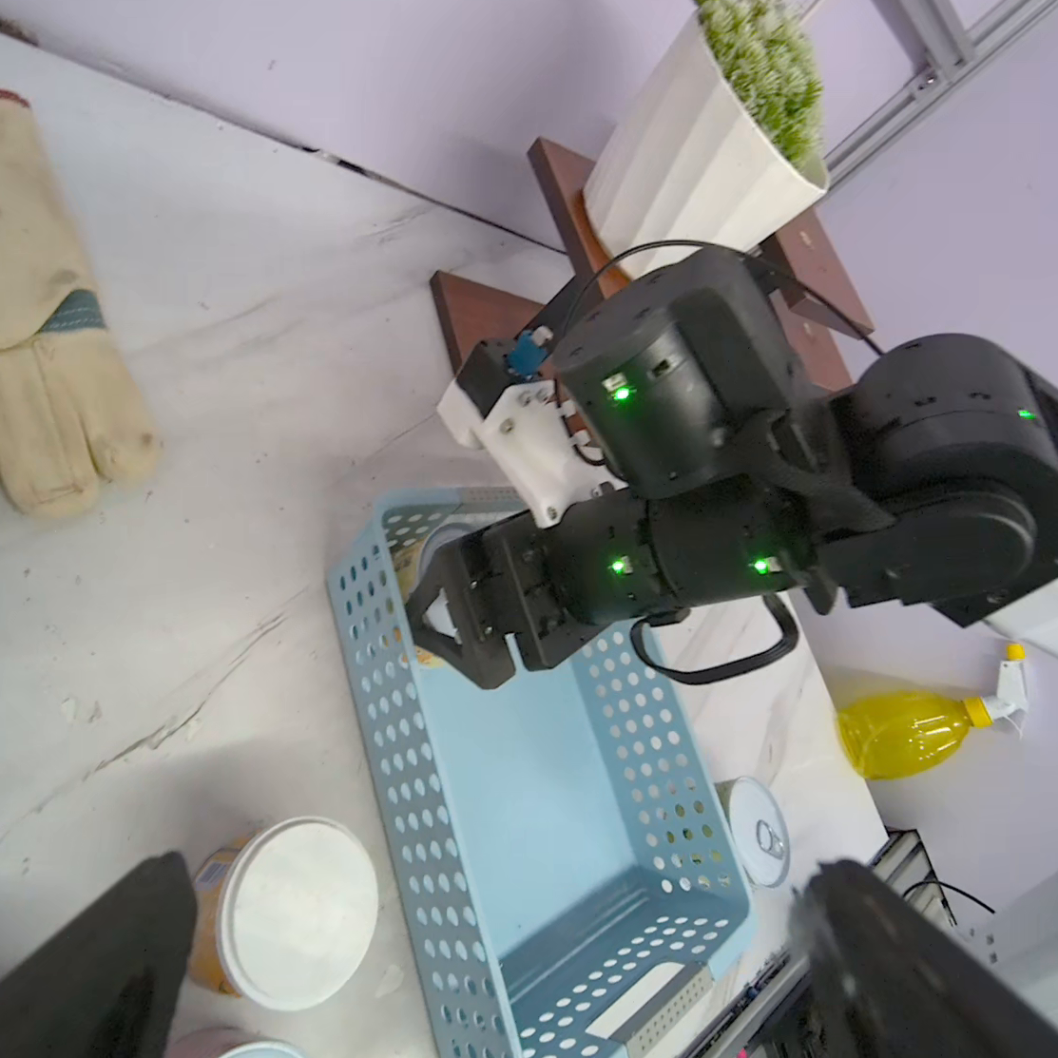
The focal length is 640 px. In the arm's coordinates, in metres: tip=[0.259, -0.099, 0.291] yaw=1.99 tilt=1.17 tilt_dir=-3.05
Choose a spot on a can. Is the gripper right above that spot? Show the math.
Can: pixel (285, 887)
Where the gripper would land: (127, 957)
Gap right in the image: about 0.039 m
Gap up in the image: about 0.022 m
Image right, in the arm's axes = (cos(yaw), sin(yaw)) = (cos(1.99), sin(1.99)) = (-0.407, 0.913)
Image up, in the arm's axes = (-sin(yaw), cos(yaw)) = (-0.913, -0.407)
Move = gap right * image right + gap up * image up = 0.039 * (-0.407, 0.913) + 0.022 * (-0.913, -0.407) = (-0.036, 0.027) m
Goal = tip + move = (0.259, -0.099) + (-0.036, 0.027) = (0.223, -0.072) m
Distance to move = sqrt((-0.036)^2 + 0.027^2) = 0.045 m
Lined up (within 0.02 m)? 0.045 >= 0.02, so no
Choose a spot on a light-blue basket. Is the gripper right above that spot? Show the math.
Light-blue basket: pixel (569, 879)
Where the gripper would land: (127, 957)
Gap right in the image: about 0.261 m
Gap up in the image: about 0.047 m
Image right, in the arm's axes = (cos(yaw), sin(yaw)) = (cos(1.99), sin(1.99)) = (-0.407, 0.913)
Image up, in the arm's axes = (-sin(yaw), cos(yaw)) = (-0.913, -0.407)
Move = gap right * image right + gap up * image up = 0.261 * (-0.407, 0.913) + 0.047 * (-0.913, -0.407) = (-0.149, 0.219) m
Goal = tip + move = (0.259, -0.099) + (-0.149, 0.219) = (0.110, 0.120) m
Distance to move = sqrt((-0.149)^2 + 0.219^2) = 0.265 m
Lined up (within 0.02 m)? 0.265 >= 0.02, so no
